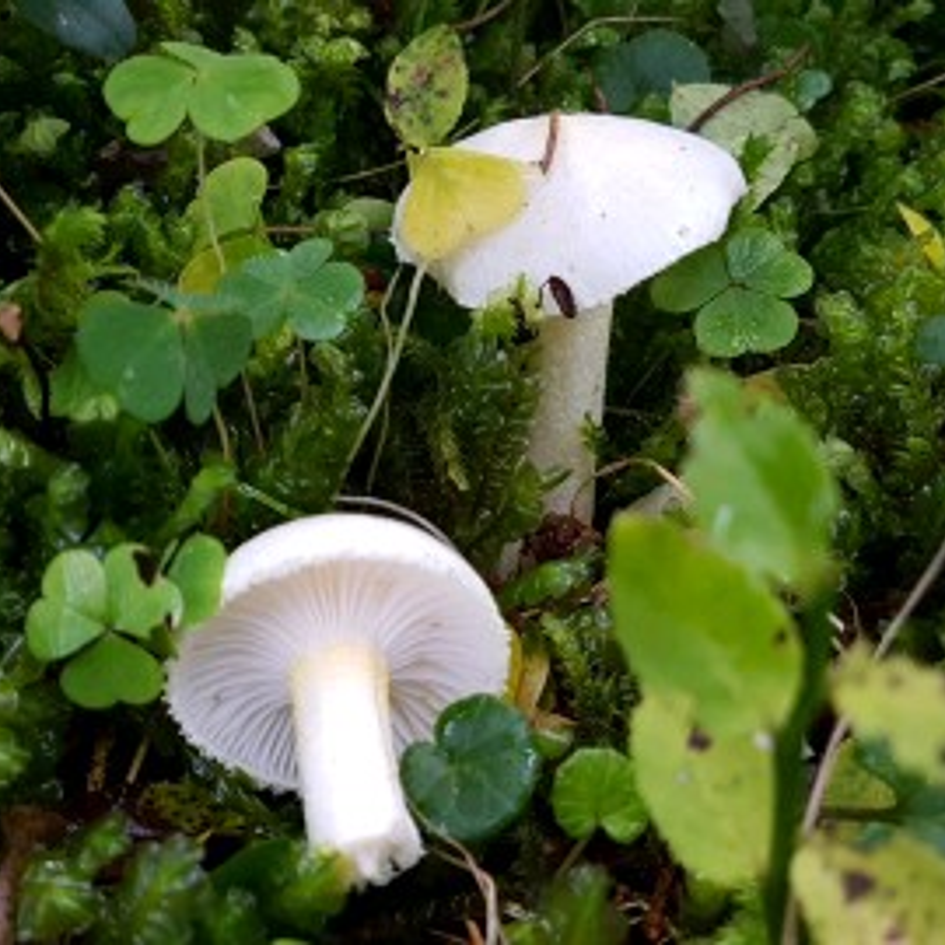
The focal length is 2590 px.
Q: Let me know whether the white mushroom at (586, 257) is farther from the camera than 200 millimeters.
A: Yes.
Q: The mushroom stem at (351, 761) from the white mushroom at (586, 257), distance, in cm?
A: Around 8.0 centimeters, point to point.
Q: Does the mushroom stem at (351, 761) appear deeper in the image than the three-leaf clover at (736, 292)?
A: No.
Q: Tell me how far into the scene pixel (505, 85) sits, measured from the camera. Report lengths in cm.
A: 45.8 centimeters.
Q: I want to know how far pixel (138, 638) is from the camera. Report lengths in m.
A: 0.340 meters from the camera.
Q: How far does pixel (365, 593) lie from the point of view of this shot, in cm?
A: Approximately 34.1 centimeters.
